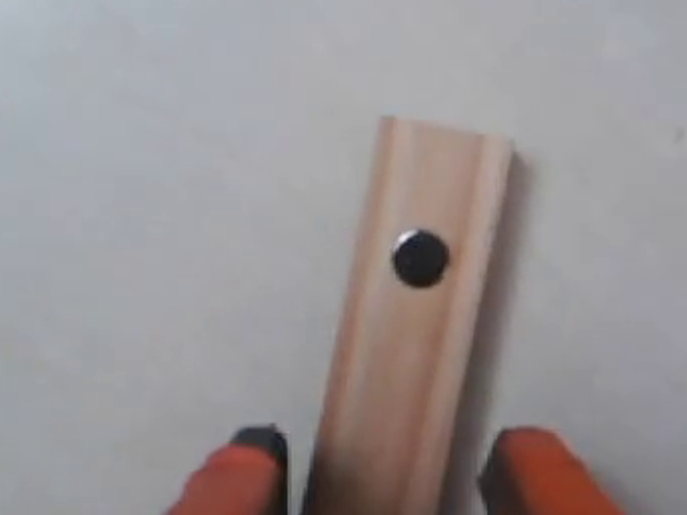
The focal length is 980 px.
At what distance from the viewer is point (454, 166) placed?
0.404 ft

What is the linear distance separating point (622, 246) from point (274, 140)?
0.156 feet

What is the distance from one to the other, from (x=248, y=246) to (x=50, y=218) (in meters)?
0.026

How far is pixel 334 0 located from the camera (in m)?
0.128

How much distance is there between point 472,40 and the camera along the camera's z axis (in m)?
0.127

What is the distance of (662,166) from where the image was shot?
126mm

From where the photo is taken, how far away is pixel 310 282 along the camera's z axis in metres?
0.130

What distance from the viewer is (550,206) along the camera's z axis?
127 millimetres

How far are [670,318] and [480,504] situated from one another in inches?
1.38

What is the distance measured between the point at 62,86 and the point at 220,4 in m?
0.024

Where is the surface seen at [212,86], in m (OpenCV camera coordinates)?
(-0.017, -0.022, 0.130)

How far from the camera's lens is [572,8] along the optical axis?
4.94 inches

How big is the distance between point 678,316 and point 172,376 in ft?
0.220

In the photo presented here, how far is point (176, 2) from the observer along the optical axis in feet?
0.427

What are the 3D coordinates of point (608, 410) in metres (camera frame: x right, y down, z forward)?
(0.035, 0.020, 0.129)

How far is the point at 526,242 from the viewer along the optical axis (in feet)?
0.420

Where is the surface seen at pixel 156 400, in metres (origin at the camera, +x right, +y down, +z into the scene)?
(-0.025, 0.019, 0.133)

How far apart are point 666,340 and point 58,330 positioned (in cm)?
8.0
